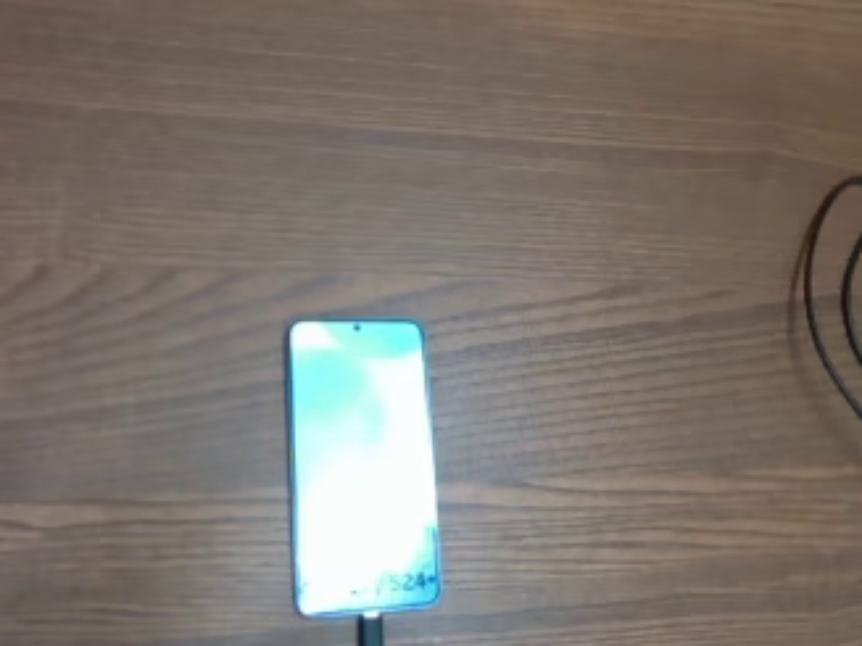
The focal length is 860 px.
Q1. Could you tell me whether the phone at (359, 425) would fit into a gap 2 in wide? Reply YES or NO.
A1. NO

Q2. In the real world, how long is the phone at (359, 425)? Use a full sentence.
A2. The estimate for the length of the phone at (359, 425) is 6.2 in.

